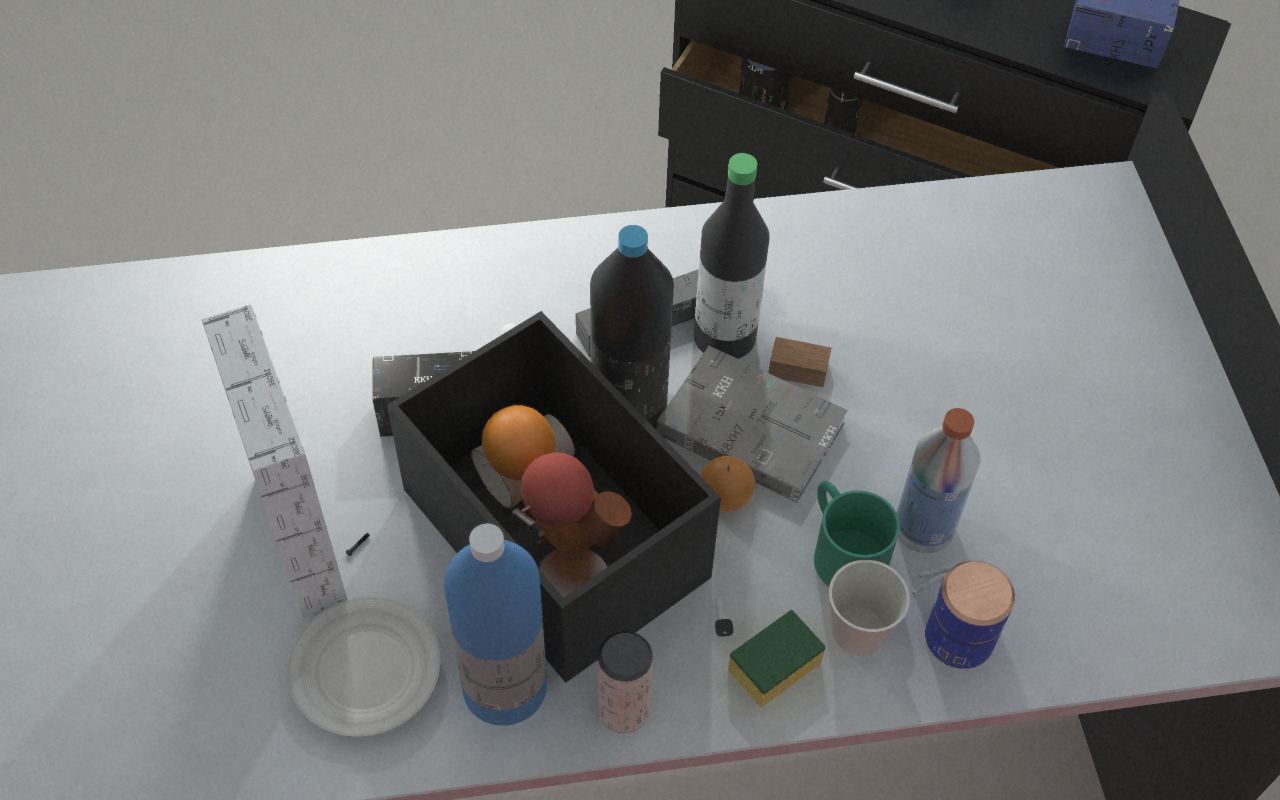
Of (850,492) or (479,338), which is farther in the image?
(479,338)

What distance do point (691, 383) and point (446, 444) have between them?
11.59 inches

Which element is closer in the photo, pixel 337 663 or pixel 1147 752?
pixel 337 663

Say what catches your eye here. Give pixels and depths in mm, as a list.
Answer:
- block (799, 361): 1853 mm
- book (752, 422): 1808 mm

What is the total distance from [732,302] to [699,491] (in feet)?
0.94

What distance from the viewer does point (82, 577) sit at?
171.1 cm

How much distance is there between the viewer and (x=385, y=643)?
166.9 centimetres

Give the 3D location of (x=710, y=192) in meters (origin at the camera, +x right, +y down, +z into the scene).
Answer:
(0.121, -0.357, 2.725)

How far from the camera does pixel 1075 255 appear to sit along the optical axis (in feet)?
6.54

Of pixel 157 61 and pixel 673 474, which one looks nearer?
pixel 673 474

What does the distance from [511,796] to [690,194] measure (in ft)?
3.47

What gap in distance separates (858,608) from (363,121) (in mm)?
1899

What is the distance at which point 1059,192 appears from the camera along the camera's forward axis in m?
2.06

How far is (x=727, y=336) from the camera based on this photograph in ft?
6.07

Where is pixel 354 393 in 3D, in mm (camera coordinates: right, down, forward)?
(-335, -8, 1854)

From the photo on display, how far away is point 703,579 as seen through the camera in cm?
171.2

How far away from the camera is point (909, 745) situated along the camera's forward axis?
248.8 cm

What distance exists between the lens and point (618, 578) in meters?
1.55
